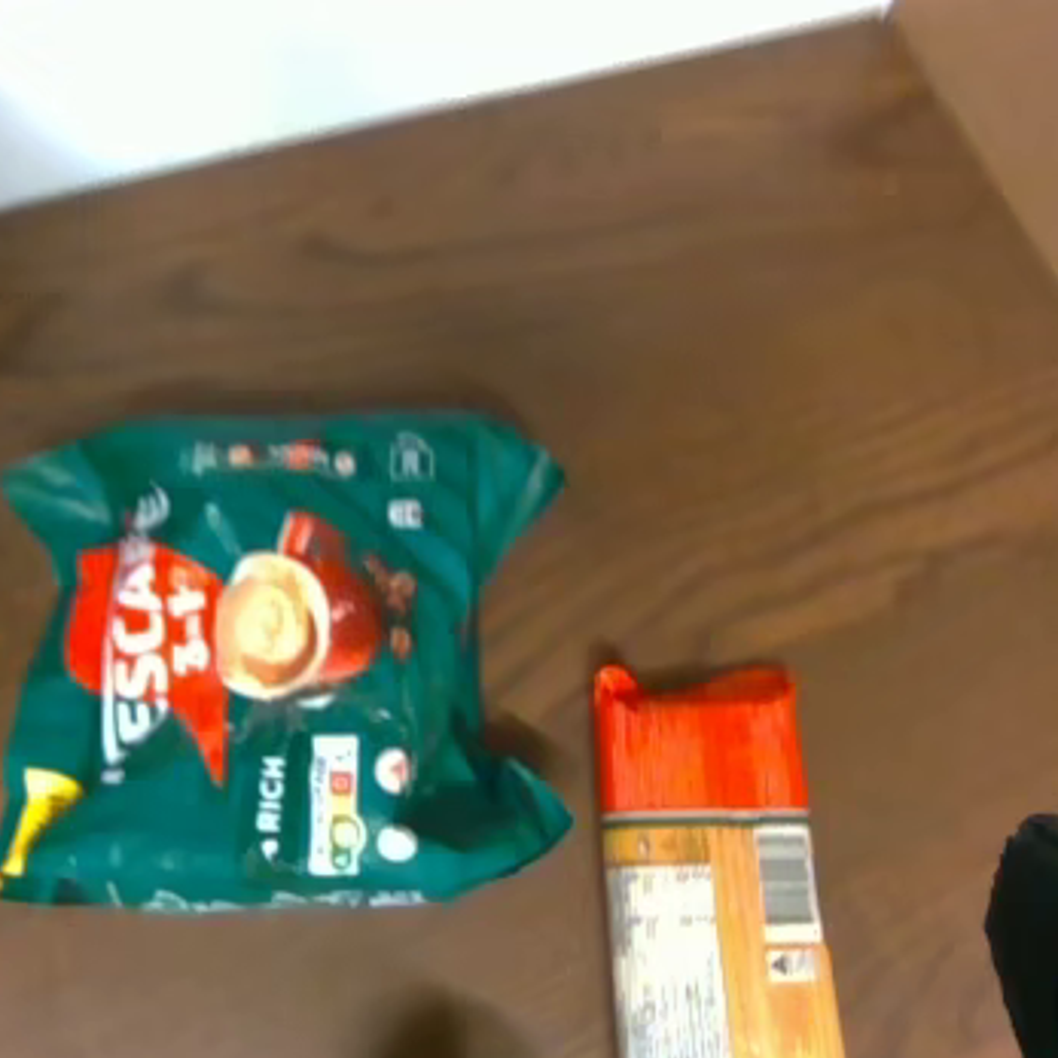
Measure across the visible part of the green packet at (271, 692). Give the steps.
Real span ≈ 18.6 cm
Edges: (265, 419), (277, 904)
Span in pixels = √((277 - 265)² + (904 - 419)²) = 485 px
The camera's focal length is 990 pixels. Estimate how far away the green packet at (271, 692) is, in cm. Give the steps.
Distance from the camera = focal length × real span / span in pixels = 990 × 18.6 / 485 = 38.0 cm
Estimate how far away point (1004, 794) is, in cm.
43.8
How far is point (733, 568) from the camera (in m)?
0.47
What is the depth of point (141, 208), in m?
0.54
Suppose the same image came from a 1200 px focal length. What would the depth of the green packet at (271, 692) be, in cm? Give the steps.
Distance from the camera = focal length × real span / span in pixels = 1200 × 18.6 / 485 = 46.0 cm
